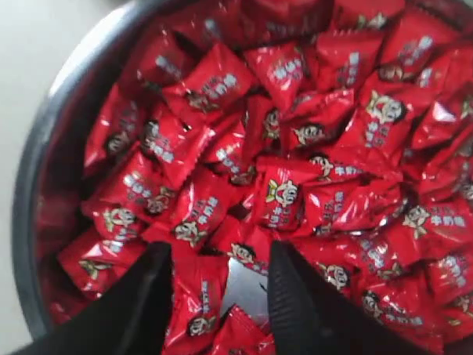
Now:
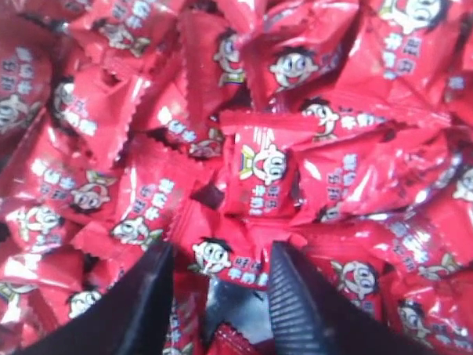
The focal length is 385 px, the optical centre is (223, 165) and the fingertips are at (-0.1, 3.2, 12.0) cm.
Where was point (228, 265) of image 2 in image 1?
[252, 262]
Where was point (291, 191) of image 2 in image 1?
[298, 213]
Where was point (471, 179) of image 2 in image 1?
[413, 214]
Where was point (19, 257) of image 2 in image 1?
[105, 243]
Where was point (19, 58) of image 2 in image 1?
[131, 108]
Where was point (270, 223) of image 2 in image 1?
[281, 234]
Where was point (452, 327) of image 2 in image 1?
[396, 309]
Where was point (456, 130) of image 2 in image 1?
[406, 183]
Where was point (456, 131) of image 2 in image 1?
[406, 184]
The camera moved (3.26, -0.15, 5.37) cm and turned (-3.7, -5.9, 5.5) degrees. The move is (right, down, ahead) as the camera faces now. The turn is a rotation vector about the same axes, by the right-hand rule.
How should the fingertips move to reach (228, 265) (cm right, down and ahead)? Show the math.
Same point in image 1: (252, 262)
Lens distortion: small
With the camera's turn undone = (252, 262) rotated by (3.7, 5.9, -5.5) degrees = (300, 232)
Disparity in x = 300 - 228 = 72 px
Pixels from centre = 300 - 223 = 77 px
Depth = (focal length * move right - pixels from centre * move ahead) / disparity = (385 * 3.26 - 77 * 5.37) / 72 = (1255.1 - 413.49) / 72 = 841.61 / 72 = 11.7 cm
Right of the camera = (x - centre x) * depth / focal length = (228 - 223) * 11.7 / 385 = 0.2 cm
Down from the camera = (y - centre y) * depth / focal length = (265 - 165) * 11.7 / 385 = 3.0 cm
From the fingertips = (right, down, depth) - fingertips = (0.2, 3.0, 11.7) - (-0.1, 3.2, 12.0) = (0.3, -0.2, -0.3) cm
If I closed now, would that point be between the fingertips? yes
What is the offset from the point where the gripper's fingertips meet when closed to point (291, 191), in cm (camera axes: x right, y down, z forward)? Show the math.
Same point in image 1: (298, 213)
Lens distortion: small
With the camera's turn undone = (298, 213) rotated by (3.7, 5.9, -5.5) degrees = (343, 179)
Disparity in x = 343 - 291 = 52 px
Pixels from centre = 343 - 223 = 120 px
Depth = (focal length * move right - pixels from centre * move ahead) / disparity = (385 * 3.26 - 120 * 5.37) / 52 = (1255.1 - 644.4) / 52 = 610.7 / 52 = 11.7 cm
Right of the camera = (x - centre x) * depth / focal length = (291 - 223) * 11.7 / 385 = 2.1 cm
Down from the camera = (y - centre y) * depth / focal length = (191 - 165) * 11.7 / 385 = 0.8 cm
From the fingertips = (right, down, depth) - fingertips = (2.1, 0.8, 11.7) - (-0.1, 3.2, 12.0) = (2.2, -2.4, -0.3) cm
If I closed now, would that point be between the fingertips? no
